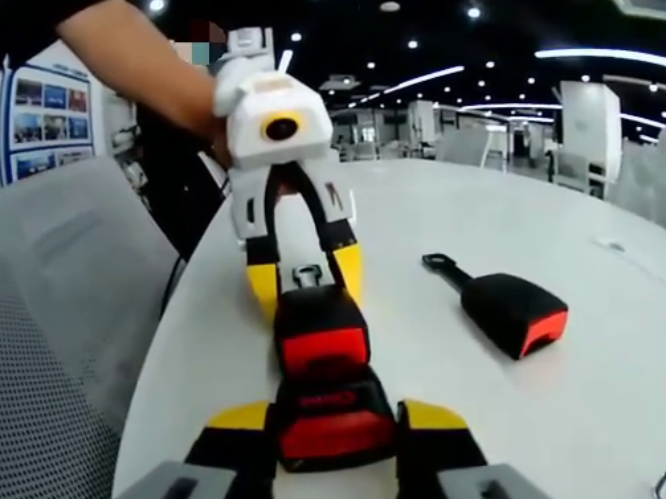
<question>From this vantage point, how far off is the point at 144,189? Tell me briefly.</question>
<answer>About 95.8 centimetres.</answer>
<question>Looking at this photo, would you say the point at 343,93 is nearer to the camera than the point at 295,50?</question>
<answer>no</answer>
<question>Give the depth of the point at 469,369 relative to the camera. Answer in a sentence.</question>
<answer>The camera is 13.9 centimetres from the point at 469,369.</answer>
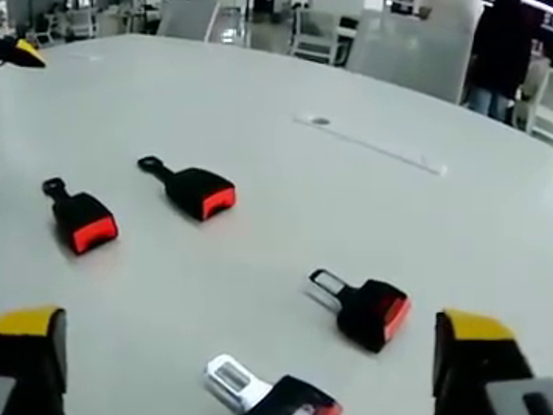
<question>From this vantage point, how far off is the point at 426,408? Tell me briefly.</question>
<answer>About 18.9 centimetres.</answer>
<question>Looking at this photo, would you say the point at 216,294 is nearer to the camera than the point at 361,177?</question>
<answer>yes</answer>
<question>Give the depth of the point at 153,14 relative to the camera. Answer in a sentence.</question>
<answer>The camera is 465.0 centimetres from the point at 153,14.</answer>
